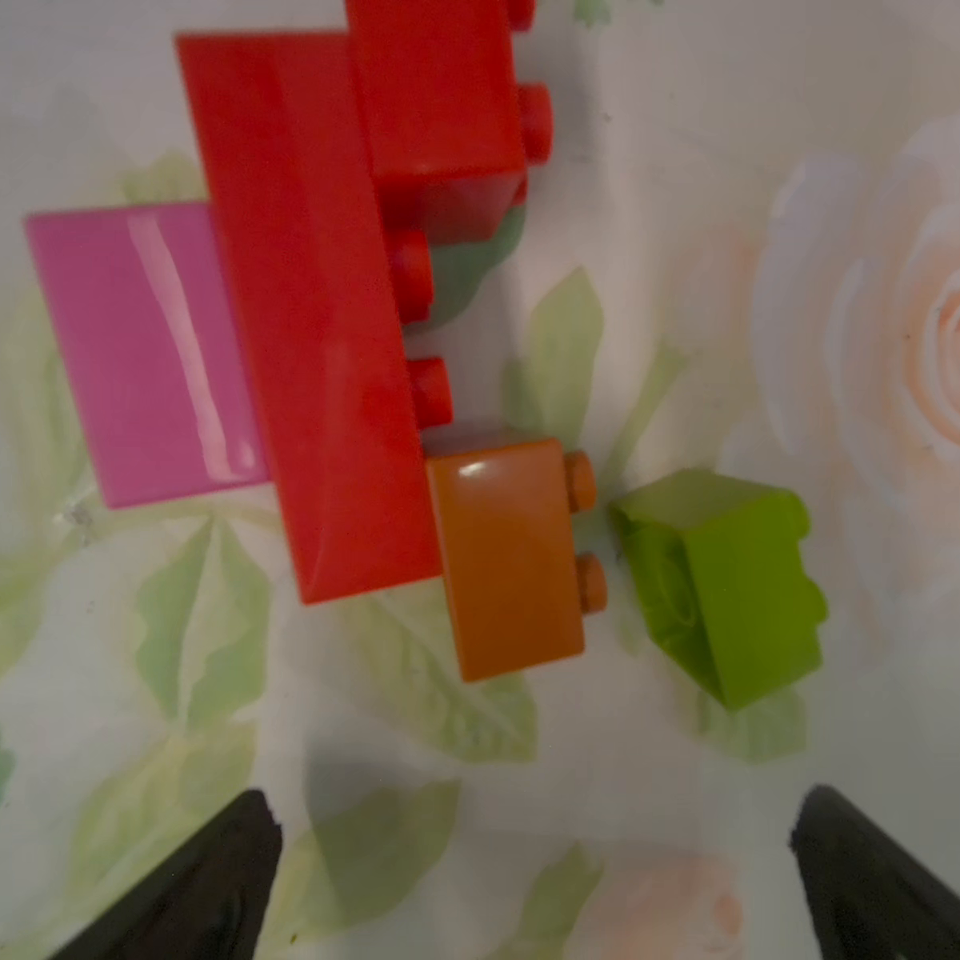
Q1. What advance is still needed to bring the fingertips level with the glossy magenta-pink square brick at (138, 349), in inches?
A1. Around 0.3 in to go.

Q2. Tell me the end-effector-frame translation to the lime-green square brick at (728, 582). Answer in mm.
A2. In the end effector's own frame, reaching the lime-green square brick at (728, 582) takes a move of 31 mm to the right, 37 mm up and 12 mm forward.

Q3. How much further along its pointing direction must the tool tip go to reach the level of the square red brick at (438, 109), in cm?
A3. 2.3 cm or so.

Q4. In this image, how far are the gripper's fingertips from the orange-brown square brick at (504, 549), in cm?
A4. 4.7 cm from the fingertips.

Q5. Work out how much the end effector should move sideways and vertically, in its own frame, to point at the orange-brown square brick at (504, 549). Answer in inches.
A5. It's 0.2 in to the left and 1.8 in up.

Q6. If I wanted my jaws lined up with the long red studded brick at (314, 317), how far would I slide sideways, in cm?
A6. I'd say 3.0 cm to the left.

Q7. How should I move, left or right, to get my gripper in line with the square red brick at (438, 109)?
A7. Easy: left.

